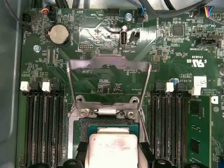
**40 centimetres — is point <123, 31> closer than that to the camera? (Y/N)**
Y.

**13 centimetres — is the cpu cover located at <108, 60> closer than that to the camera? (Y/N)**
N.

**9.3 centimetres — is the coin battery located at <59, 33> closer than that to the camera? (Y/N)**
N.

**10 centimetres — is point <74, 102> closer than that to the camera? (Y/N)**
N.

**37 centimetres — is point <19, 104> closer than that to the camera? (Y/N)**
Y.

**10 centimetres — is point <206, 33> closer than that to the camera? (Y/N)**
N.

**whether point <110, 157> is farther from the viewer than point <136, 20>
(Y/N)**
N.

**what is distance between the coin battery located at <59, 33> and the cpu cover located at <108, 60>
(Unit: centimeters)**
My estimate is 5.7 centimetres.

